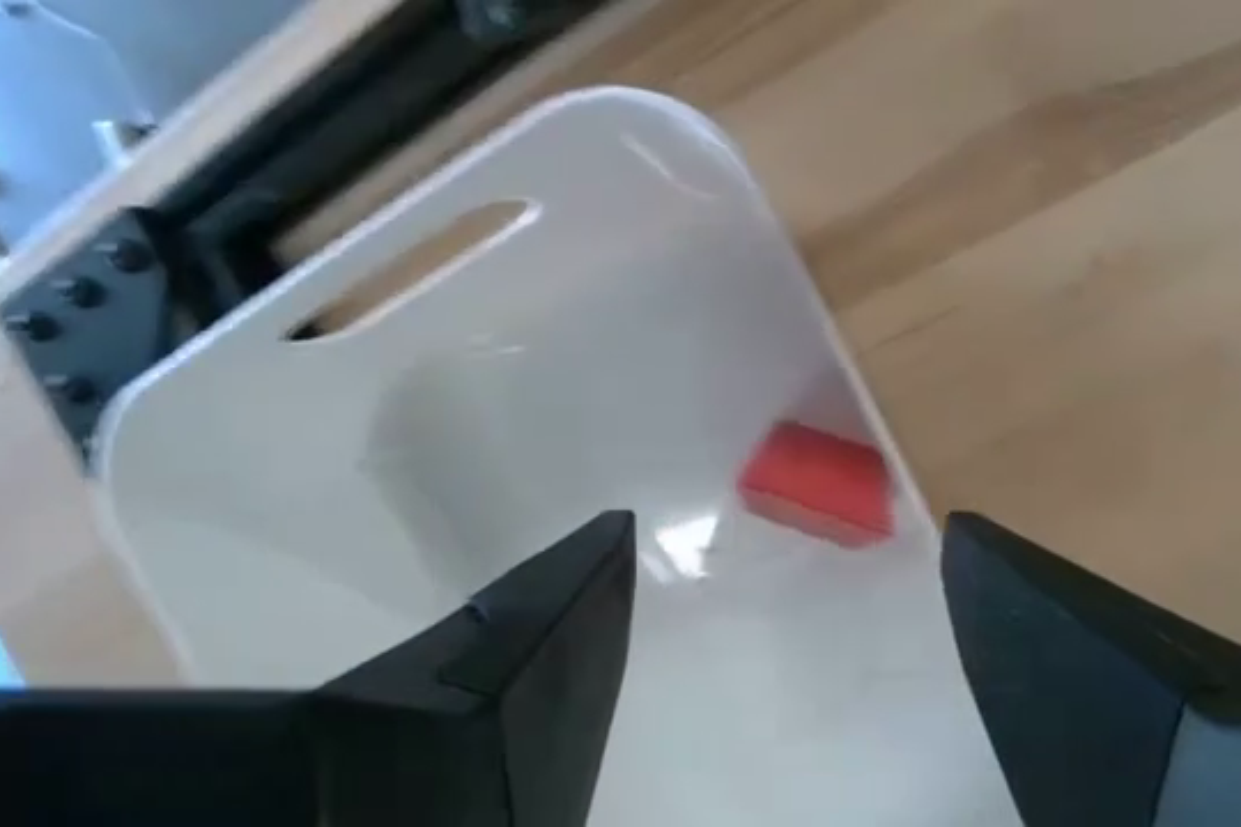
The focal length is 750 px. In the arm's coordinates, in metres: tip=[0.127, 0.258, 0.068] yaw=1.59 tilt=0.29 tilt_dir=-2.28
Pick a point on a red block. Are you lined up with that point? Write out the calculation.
Red block: pixel (814, 481)
Going straight down, the gripper lands at: (843, 455)
Error right in the picture ~ -0.006 m
Error up in the picture ~ -0.006 m
Picture right, in the arm's axes = (cos(yaw), sin(yaw)) = (cos(1.59), sin(1.59)) = (-0.019, 1.000)
Picture up, in the arm's axes = (-sin(yaw), cos(yaw)) = (-1.000, -0.019)
Move = error right * picture right + error up * picture up = -0.006 * (-0.019, 1.000) + (-0.006) * (-1.000, -0.019) = (0.006, -0.006) m
Goal = tip + move = (0.127, 0.258) + (0.006, -0.006) = (0.133, 0.252) m
Length of the move = sqrt(0.006**2 + (-0.006)**2) = 0.008 m
Lined up (within 0.02 m)? 0.008 < 0.02, so yes
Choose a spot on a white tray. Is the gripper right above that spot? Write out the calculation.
White tray: pixel (407, 414)
Going straight down, the gripper lands at: (843, 455)
Error right in the picture ~ -0.126 m
Error up in the picture ~ 0.004 m
Picture right, in the arm's axes = (cos(yaw), sin(yaw)) = (cos(1.59), sin(1.59)) = (-0.019, 1.000)
Picture up, in the arm's axes = (-sin(yaw), cos(yaw)) = (-1.000, -0.019)
Move = error right * picture right + error up * picture up = -0.126 * (-0.019, 1.000) + 0.004 * (-1.000, -0.019) = (-0.002, -0.126) m
Goal = tip + move = (0.127, 0.258) + (-0.002, -0.126) = (0.125, 0.132) m
Length of the move = sqrt((-0.002)**2 + (-0.126)**2) = 0.126 m
Lined up (within 0.02 m)? 0.126 >= 0.02, so no
